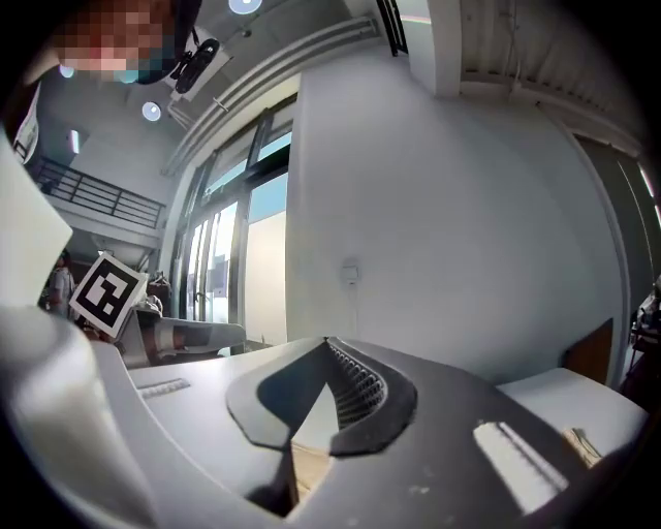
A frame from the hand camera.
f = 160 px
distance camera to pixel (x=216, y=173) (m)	2.3
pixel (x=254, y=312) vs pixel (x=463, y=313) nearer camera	pixel (x=463, y=313)
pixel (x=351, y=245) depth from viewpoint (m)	0.7
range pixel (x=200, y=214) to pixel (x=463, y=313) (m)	3.2
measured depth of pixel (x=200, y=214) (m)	2.1
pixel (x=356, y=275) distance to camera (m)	0.7
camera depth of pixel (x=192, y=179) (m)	2.9
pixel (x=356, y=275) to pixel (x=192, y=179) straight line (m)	4.6
